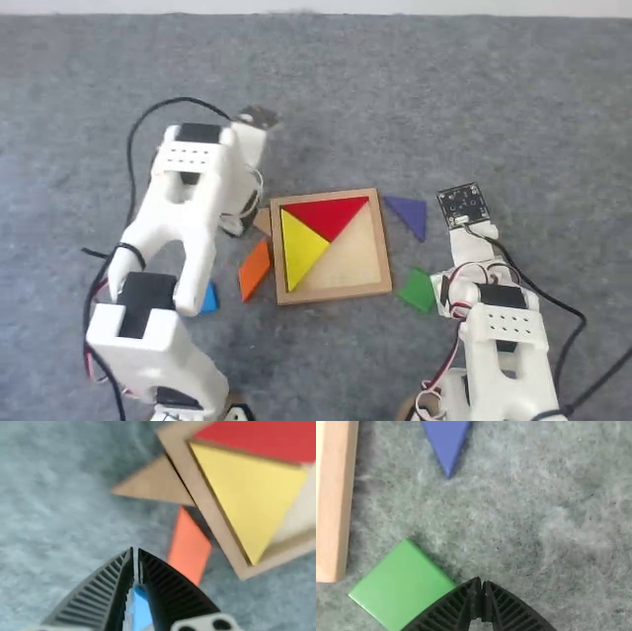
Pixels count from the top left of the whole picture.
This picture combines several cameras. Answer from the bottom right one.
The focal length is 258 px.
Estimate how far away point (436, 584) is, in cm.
11.5
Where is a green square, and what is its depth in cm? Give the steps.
Pixel: (400, 586)
Edges: (373, 616), (431, 560)
Span in pixels = sqrt((431 - 373)^2 + (616 - 560)^2) = 81 px
Real span: about 3.4 cm
Distance from the camera = focal length * real span / span in pixels = 258 * 3.4 / 81 = 10.8 cm
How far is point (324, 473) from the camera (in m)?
0.111
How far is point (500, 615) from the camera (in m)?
0.098
